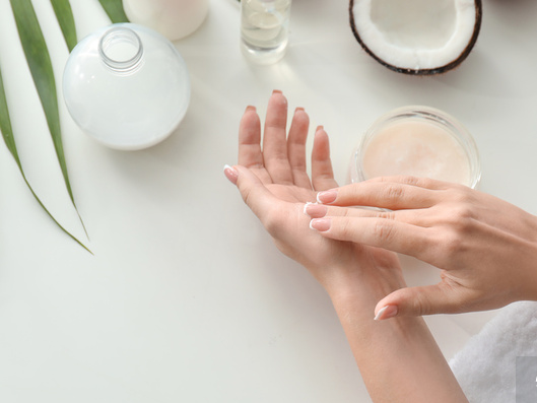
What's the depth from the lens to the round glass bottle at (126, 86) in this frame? About 0.702 metres.
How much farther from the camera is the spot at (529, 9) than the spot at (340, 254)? Estimated 0.105 metres.
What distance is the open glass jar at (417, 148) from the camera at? 0.749 metres.
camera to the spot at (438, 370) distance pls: 0.684 metres.
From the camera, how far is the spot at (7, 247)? 0.724 metres from the camera.
